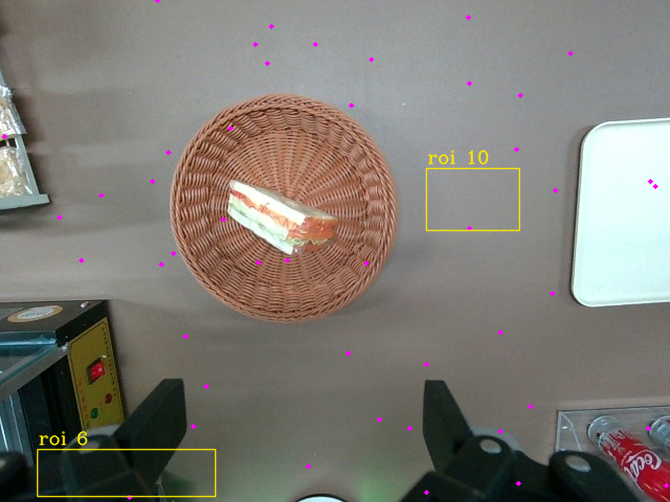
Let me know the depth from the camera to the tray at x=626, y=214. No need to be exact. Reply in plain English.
The camera is separated from the tray at x=626, y=214 by 58 centimeters.
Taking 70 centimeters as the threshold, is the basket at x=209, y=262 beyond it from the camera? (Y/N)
N
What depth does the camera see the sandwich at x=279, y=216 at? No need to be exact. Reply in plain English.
The estimated depth of the sandwich at x=279, y=216 from the camera is 47 centimeters.
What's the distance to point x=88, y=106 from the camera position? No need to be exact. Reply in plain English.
From the look of it, point x=88, y=106 is 54 centimeters from the camera.
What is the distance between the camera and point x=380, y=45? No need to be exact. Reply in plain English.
The z-distance from the camera to point x=380, y=45 is 53 centimeters.
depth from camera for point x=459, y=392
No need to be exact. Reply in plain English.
From the look of it, point x=459, y=392 is 64 centimeters from the camera.
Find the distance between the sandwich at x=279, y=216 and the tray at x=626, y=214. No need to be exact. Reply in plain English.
Taking depth into account, the sandwich at x=279, y=216 and the tray at x=626, y=214 are 49 centimeters apart.
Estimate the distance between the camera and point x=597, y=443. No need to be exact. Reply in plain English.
Point x=597, y=443 lies at roughly 65 centimeters from the camera.
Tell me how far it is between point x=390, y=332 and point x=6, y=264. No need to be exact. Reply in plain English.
Taking depth into account, point x=390, y=332 and point x=6, y=264 are 57 centimeters apart.
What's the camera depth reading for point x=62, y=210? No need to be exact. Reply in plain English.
The depth of point x=62, y=210 is 57 centimeters.
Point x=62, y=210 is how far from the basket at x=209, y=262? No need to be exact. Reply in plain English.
The 3D distance between the basket at x=209, y=262 and point x=62, y=210 comes to 23 centimeters.
